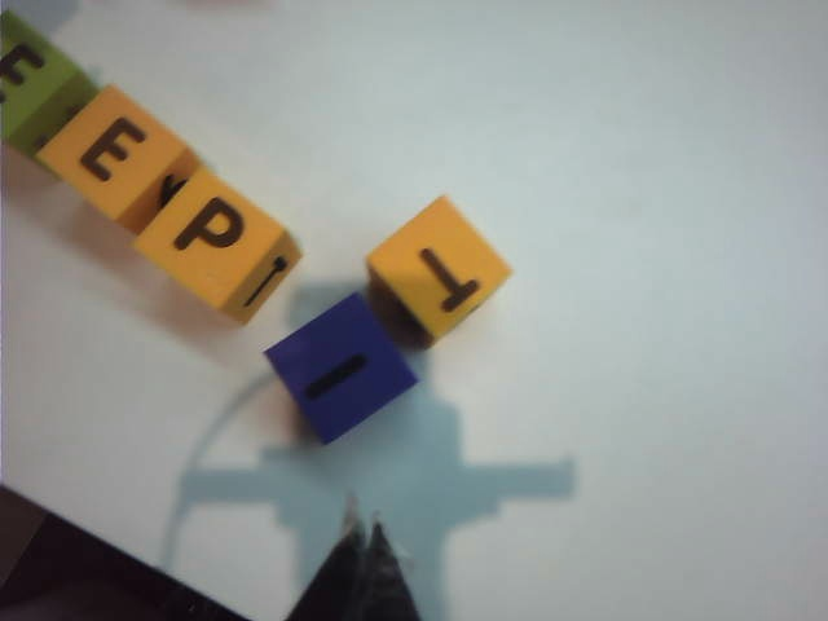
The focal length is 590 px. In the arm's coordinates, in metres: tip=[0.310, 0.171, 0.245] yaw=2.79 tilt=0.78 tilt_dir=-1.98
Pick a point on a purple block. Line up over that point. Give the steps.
Purple block: pixel (344, 366)
Where the gripper would land: (385, 471)
Error right in the image ≈ -0.020 m
Error up in the image ≈ 0.048 m
Image right, in the arm's axes = (cos(yaw), sin(yaw)) = (cos(2.79), sin(2.79)) = (-0.939, 0.344)
Image up, in the arm's axes = (-sin(yaw), cos(yaw)) = (-0.344, -0.939)
Move = error right · image right + error up · image up = -0.020 · (-0.939, 0.344) + 0.048 · (-0.344, -0.939) = (0.002, -0.052) m
Target = tip + move = (0.310, 0.171) + (0.002, -0.052) = (0.312, 0.119) m
Distance to move = √(0.002² + (-0.052)²) = 0.052 m
Lined up already (within 0.02 m)? 0.052 ≥ 0.02, so no
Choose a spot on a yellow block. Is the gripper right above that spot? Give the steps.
Yellow block: pixel (440, 271)
Where the gripper would land: (385, 471)
Error right in the image ≈ 0.022 m
Error up in the image ≈ 0.093 m
Image right, in the arm's axes = (cos(yaw), sin(yaw)) = (cos(2.79), sin(2.79)) = (-0.939, 0.344)
Image up, in the arm's axes = (-sin(yaw), cos(yaw)) = (-0.344, -0.939)
Move = error right · image right + error up · image up = 0.022 · (-0.939, 0.344) + 0.093 · (-0.344, -0.939) = (-0.053, -0.080) m
Target = tip + move = (0.310, 0.171) + (-0.053, -0.080) = (0.257, 0.091) m
Distance to move = √((-0.053)² + (-0.080)²) = 0.096 m
Lined up (within 0.02 m)? 0.096 ≥ 0.02, so no
